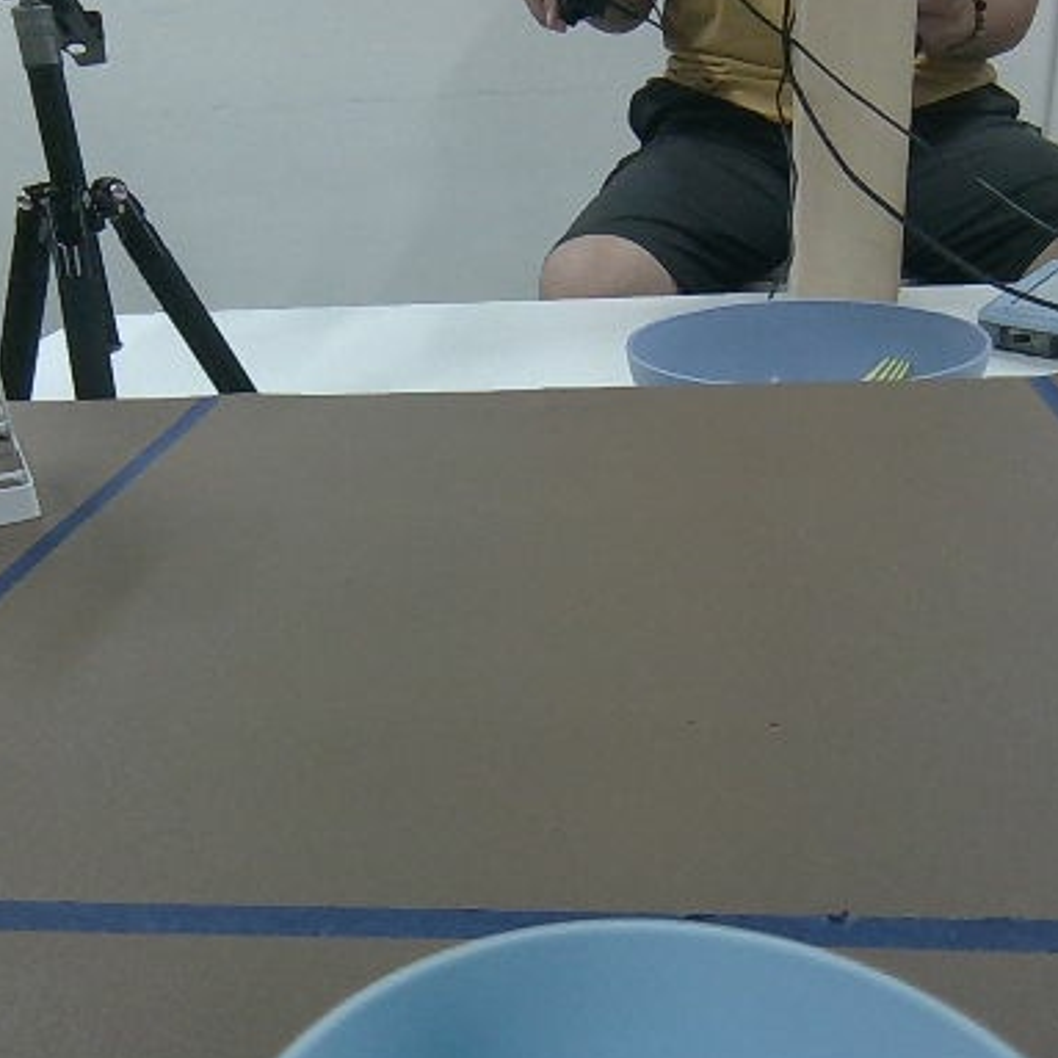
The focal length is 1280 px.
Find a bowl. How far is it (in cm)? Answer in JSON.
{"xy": [749, 341], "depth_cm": 78.4}
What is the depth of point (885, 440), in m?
0.532
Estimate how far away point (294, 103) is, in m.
2.360
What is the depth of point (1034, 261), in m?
1.315
